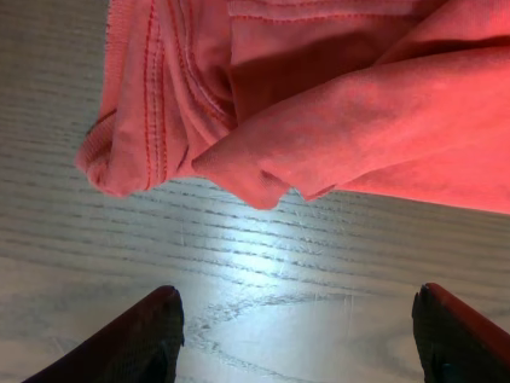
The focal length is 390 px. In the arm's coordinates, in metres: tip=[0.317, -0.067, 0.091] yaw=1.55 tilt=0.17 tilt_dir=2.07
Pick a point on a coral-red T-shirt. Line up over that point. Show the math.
Coral-red T-shirt: pixel (417, 82)
Going straight down, the gripper lands at: (273, 198)
Error right in the picture ≈ 0.053 m
Error up in the picture ≈ 0.043 m
Picture right, in the arm's axes = (cos(yaw), sin(yaw)) = (cos(1.55), sin(1.55)) = (0.021, 1.000)
Picture up, in the arm's axes = (-sin(yaw), cos(yaw)) = (-1.000, 0.021)
Move = error right × picture right + error up × picture up = 0.053 × (0.021, 1.000) + 0.043 × (-1.000, 0.021) = (-0.042, 0.054) m
Goal = tip + move = (0.317, -0.067) + (-0.042, 0.054) = (0.275, -0.013) m
Length of the move = √((-0.042)² + 0.054²) = 0.068 m
Lined up before the move (within 0.02 m)? 0.068 ≥ 0.02, so no
